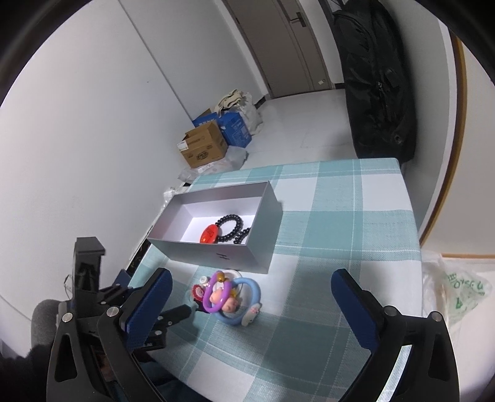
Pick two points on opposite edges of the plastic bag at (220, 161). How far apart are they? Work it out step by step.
Physical size ≈ 49.5 cm
Edge pixels: (179, 173), (247, 154)
Size in pixels = sqrt((247 - 179)^2 + (173 - 154)^2) = 71 px
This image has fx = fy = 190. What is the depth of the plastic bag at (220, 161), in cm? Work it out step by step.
Distance from the camera = focal length * physical size / size in pixels = 190 * 49.5 / 71 = 132.5 cm
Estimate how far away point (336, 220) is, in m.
0.230
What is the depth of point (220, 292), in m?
0.193
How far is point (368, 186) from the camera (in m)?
0.241
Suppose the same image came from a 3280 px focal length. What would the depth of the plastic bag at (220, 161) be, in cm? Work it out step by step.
Distance from the camera = focal length * physical size / size in pixels = 3280 * 49.5 / 71 = 2286.8 cm
